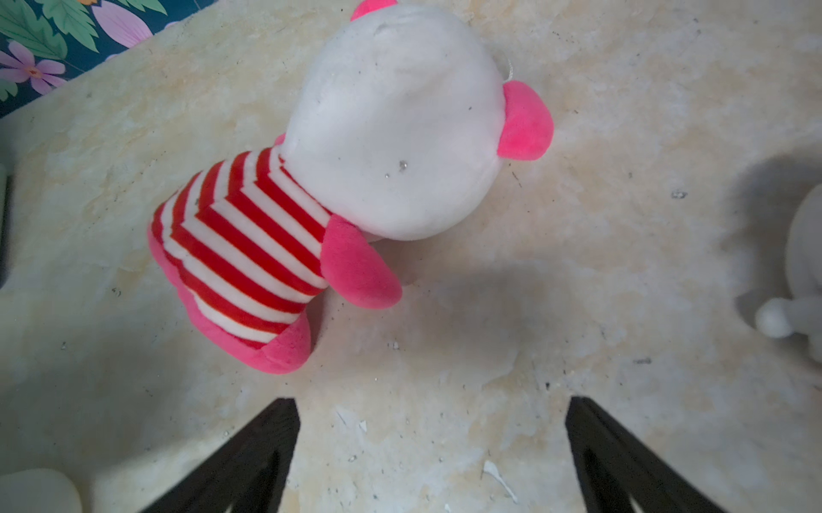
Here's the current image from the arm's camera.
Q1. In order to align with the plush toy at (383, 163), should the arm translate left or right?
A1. left

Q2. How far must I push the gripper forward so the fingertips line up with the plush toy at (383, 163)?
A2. ~54 millimetres

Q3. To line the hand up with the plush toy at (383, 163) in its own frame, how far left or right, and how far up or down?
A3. 16 millimetres left, then 66 millimetres up

